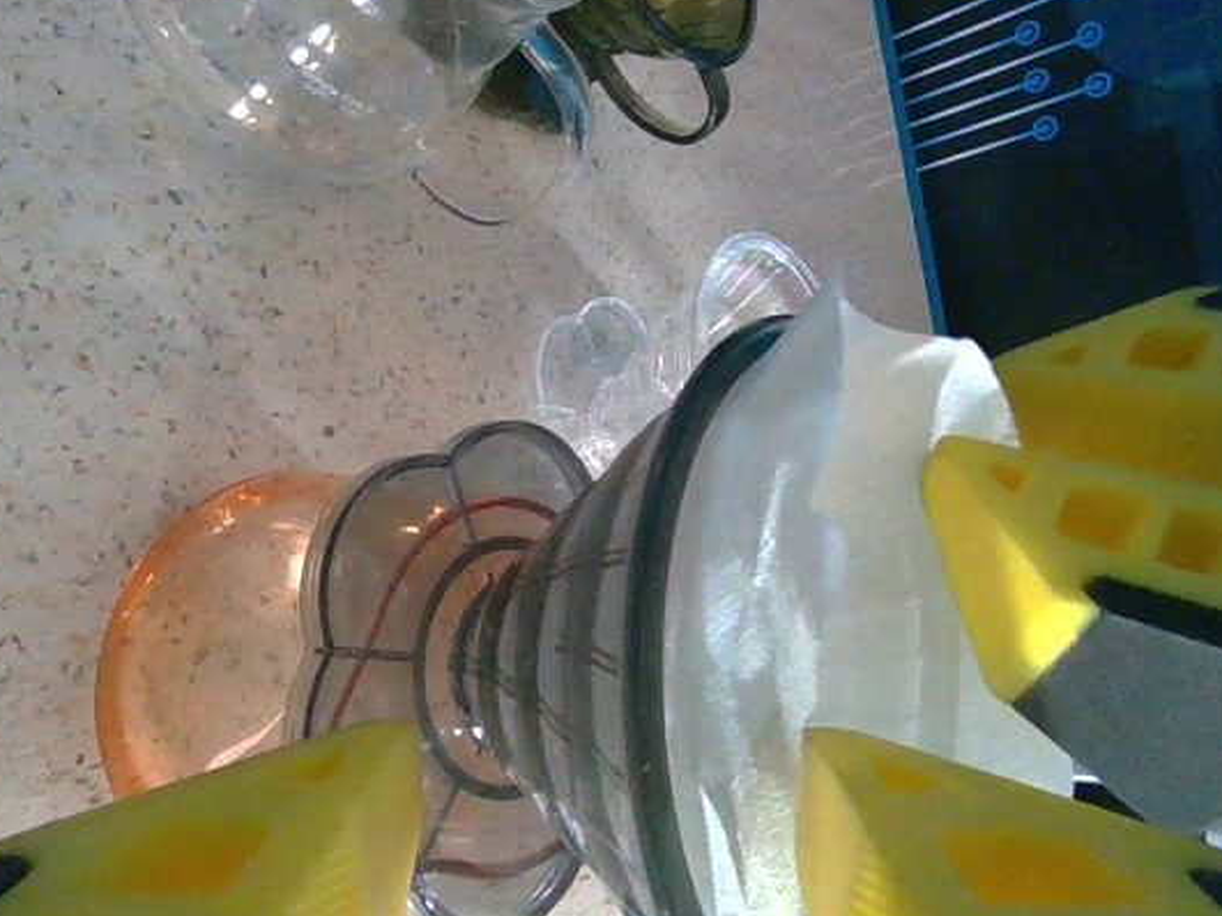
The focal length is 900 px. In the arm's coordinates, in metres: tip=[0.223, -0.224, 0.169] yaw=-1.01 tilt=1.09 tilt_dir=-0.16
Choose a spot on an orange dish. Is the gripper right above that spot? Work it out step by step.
Orange dish: pixel (201, 627)
Spot straight below the gripper: (603, 771)
Offset right in the picture ≈ 0.036 m (measured in the arm's xy plane; from this camera angle, the point appears left of the landing spot)
Offset up in the picture ≈ 0.021 m
Picture right, in the arm's axes = (cos(yaw), sin(yaw)) = (cos(-1.01), sin(-1.01)) = (0.532, -0.847)
Picture up, in the arm's axes = (-sin(yaw), cos(yaw)) = (0.847, 0.532)
Move = offset right * picture right + offset up * picture up = 0.036 * (0.532, -0.847) + 0.021 * (0.847, 0.532) = (0.037, -0.019) m
Goal = tip + move = (0.223, -0.224) + (0.037, -0.019) = (0.260, -0.243) m
Length of the move = sqrt(0.037^2 + (-0.019)^2) = 0.042 m
Lined up (within 0.02 m)? 0.042 >= 0.02, so no
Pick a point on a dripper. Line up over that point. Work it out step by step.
Dripper: pixel (569, 652)
Spot straight below the gripper: (603, 771)
Offset right in the picture ≈ 0.011 m (measured in the arm's xy plane; from this camera angle, the point appears left of the landing spot)
Offset up in the picture ≈ 0.013 m
Picture right, in the arm's axes = (cos(yaw), sin(yaw)) = (cos(-1.01), sin(-1.01)) = (0.532, -0.847)
Picture up, in the arm's axes = (-sin(yaw), cos(yaw)) = (0.847, 0.532)
Move = offset right * picture right + offset up * picture up = 0.011 * (0.532, -0.847) + 0.013 * (0.847, 0.532) = (0.017, -0.002) m
Goal = tip + move = (0.223, -0.224) + (0.017, -0.002) = (0.240, -0.226) m
Length of the move = sqrt(0.017^2 + (-0.002)^2) = 0.017 m
Lined up before the move (within 0.02 m)? 0.017 < 0.02, so yes
